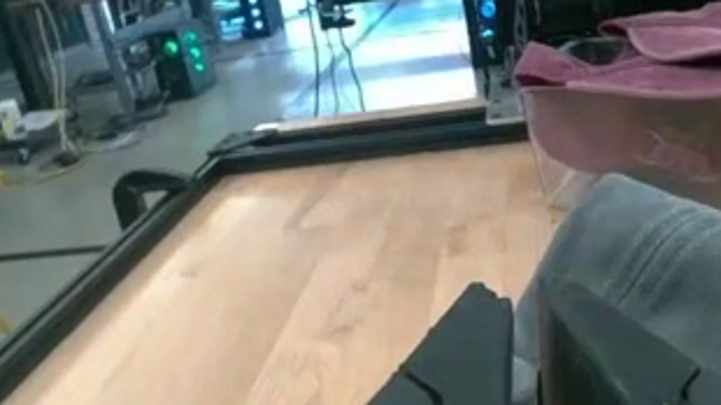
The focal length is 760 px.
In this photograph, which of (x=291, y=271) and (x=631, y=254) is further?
(x=291, y=271)

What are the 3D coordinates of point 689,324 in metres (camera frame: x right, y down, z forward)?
(0.093, 0.035, 0.206)

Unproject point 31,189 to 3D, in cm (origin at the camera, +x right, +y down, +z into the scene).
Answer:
(-163.7, -7.0, 397.8)

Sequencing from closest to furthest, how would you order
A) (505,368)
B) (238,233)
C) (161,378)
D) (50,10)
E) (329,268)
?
(505,368)
(161,378)
(329,268)
(238,233)
(50,10)

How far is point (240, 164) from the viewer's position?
0.81 meters

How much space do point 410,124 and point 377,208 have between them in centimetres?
17.6

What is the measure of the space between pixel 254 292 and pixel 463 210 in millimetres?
177

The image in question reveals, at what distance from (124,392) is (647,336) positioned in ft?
1.44

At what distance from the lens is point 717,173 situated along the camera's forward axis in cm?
48.1

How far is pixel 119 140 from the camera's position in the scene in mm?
4475

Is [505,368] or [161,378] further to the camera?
[161,378]

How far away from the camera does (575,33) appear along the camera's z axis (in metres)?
0.67

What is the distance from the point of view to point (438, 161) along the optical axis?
2.387 feet

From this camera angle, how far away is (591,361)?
0.08 meters

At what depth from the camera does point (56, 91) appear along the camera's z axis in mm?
4587

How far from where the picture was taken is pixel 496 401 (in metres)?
0.07

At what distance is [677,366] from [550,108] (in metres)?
0.46

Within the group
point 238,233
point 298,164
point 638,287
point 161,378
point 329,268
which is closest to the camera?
point 638,287

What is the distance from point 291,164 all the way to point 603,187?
22.76 inches

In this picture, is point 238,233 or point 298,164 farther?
point 298,164

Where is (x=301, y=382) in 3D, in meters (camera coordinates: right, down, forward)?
(-0.032, 0.102, 0.439)

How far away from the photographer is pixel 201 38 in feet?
16.37

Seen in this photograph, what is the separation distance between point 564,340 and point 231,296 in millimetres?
487
